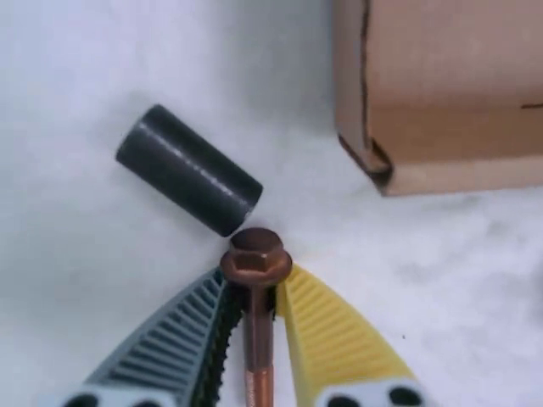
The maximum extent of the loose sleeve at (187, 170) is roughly 3.7 cm.
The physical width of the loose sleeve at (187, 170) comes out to 1.9 cm.
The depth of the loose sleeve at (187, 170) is 10.1 cm.
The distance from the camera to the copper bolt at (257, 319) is 11.7 cm.
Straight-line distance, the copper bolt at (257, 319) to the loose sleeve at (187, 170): 5.0 cm.
